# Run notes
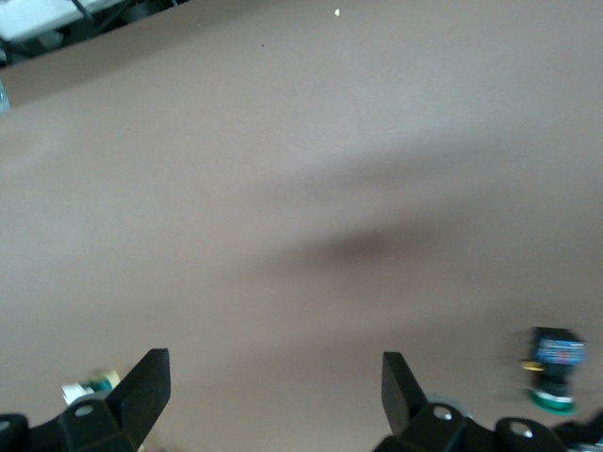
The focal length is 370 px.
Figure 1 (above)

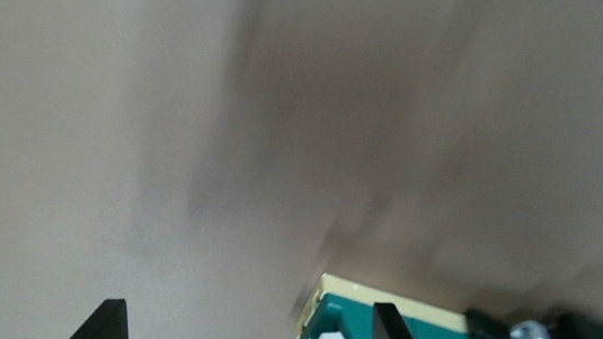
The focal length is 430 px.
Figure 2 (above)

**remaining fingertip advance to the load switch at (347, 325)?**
4.7 cm.

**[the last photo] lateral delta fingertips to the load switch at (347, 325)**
Right: 4.3 cm.

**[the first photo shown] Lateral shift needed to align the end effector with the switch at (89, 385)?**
Left: 26.1 cm.

